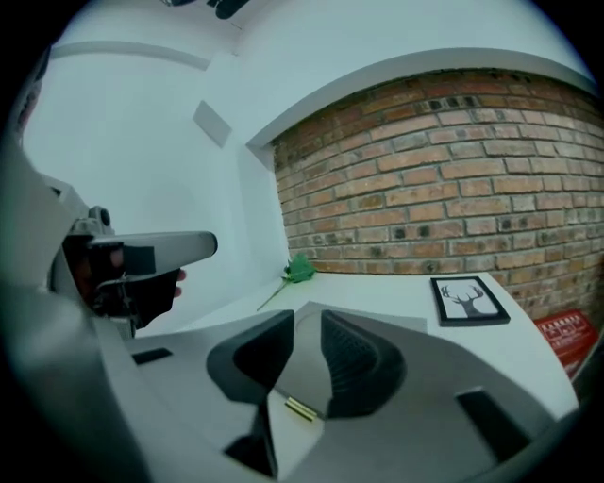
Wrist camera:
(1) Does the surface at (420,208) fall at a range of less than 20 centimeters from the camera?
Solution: No
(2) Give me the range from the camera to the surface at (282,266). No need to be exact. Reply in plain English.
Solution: Roughly 69 centimeters.
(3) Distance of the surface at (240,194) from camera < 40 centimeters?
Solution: No
